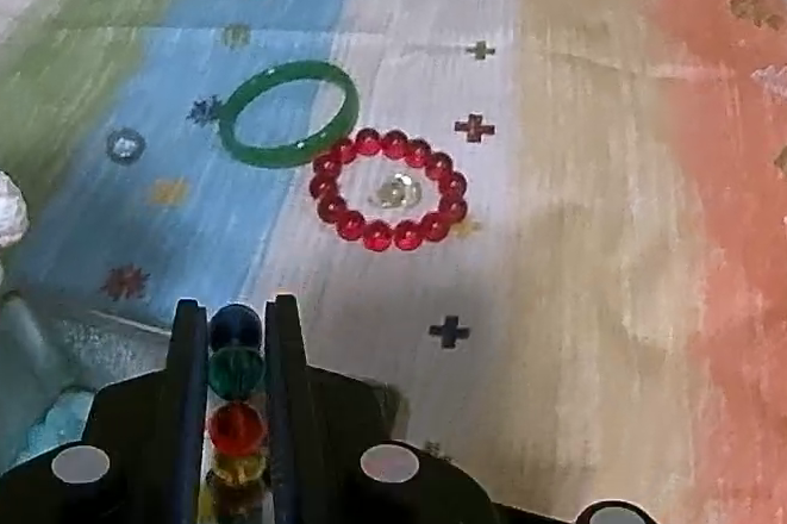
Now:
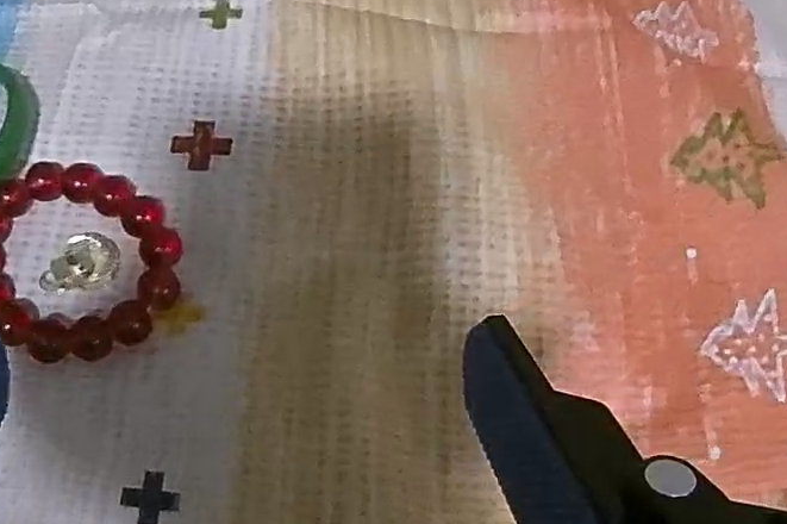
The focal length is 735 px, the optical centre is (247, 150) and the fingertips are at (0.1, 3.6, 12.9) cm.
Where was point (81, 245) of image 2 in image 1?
[396, 181]
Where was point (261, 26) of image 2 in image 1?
[508, 60]
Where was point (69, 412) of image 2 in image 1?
[390, 280]
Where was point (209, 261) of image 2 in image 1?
[482, 197]
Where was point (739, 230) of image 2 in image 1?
out of view
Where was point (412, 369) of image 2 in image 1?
[613, 269]
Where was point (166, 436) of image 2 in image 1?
[458, 296]
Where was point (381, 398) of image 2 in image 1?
[596, 284]
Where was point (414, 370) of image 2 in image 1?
[614, 270]
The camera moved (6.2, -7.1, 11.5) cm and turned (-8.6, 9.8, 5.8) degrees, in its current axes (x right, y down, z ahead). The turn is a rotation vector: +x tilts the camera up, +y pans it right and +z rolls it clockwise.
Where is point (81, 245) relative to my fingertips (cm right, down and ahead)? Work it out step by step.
Match in image 1: (396, 181)
Lens distortion: small
With the camera's turn undone = (396, 181) rotated by (8.6, -9.8, -5.8) degrees = (266, 62)
Parallax in x = 266 - 81 = 185 px
Pixels from centre = 266 - 247 = 19 px
Depth = (focal length * move right - pixels from centre * move ahead) / parallax = (735 * 6.2 - 19 * 11.5) / 185 = (4557 - 218.5) / 185 = 4338.5 / 185 = 23.5 cm
Right of the camera = (x - centre x) * depth / focal length = (81 - 247) * 23.5 / 735 = -5.3 cm
Down from the camera = (y - centre y) * depth / focal length = (245 - 150) * 23.5 / 735 = 3.0 cm
Offset = (right, down, depth) - fingertips = (-5.3, 3.0, 23.5) - (0.1, 3.6, 12.9) = (-5.4, -0.6, 10.6) cm
Between the fingers? no
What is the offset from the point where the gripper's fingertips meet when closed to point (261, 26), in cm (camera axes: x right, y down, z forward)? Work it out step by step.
Match in image 1: (508, 60)
Lens distortion: too large to triangulate
Estimated depth: about 27.1 cm
Right of the camera = (x - centre x) * depth / focal length = (261 - 247) * 27.1 / 735 = 0.5 cm
Down from the camera = (y - centre y) * depth / focal length = (26 - 150) * 27.1 / 735 = -4.6 cm
Offset = (right, down, depth) - fingertips = (0.5, -4.6, 27.1) - (0.1, 3.6, 12.9) = (0.4, -8.2, 14.2) cm
Between the fingers? no
